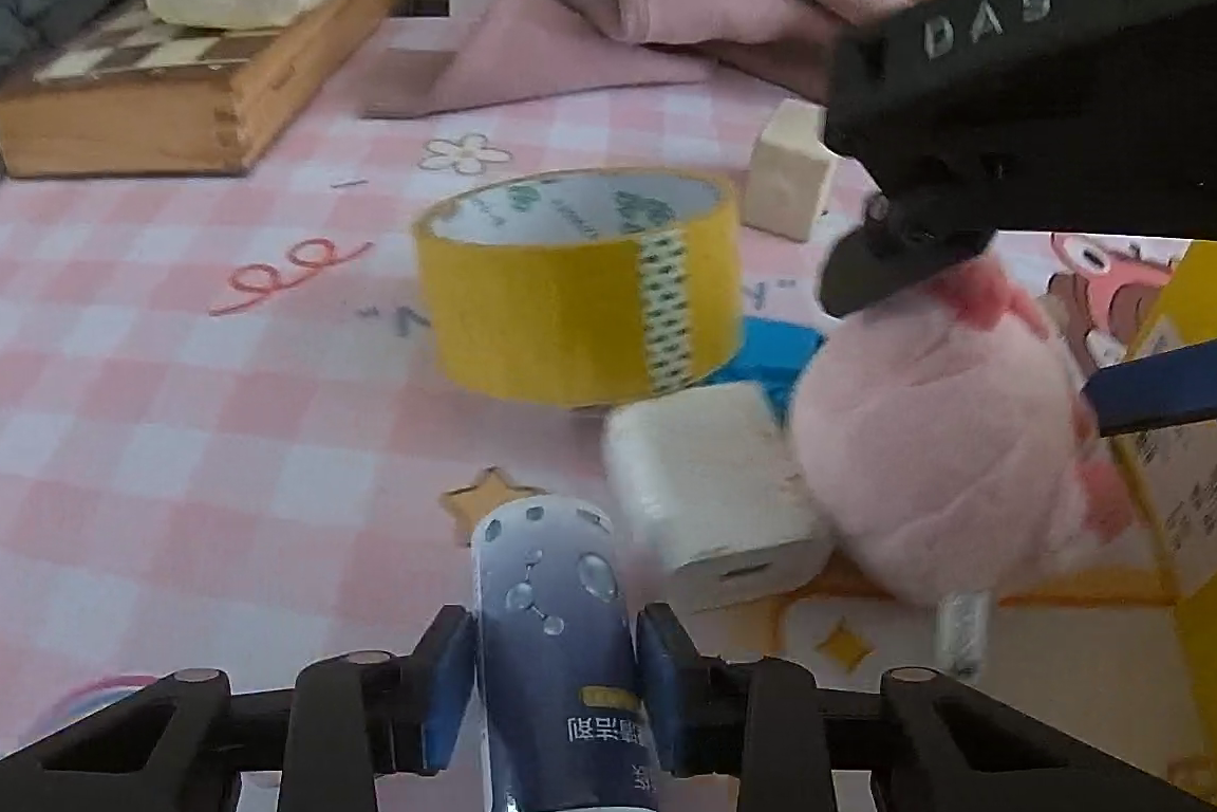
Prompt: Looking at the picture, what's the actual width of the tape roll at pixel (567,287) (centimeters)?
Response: Approximately 8.2 centimeters.

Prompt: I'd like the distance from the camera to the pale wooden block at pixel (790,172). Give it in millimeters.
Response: 280 millimeters.

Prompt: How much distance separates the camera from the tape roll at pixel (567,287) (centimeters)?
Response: Roughly 18.5 centimeters.

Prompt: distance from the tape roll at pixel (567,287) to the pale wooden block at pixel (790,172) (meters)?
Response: 0.143 meters

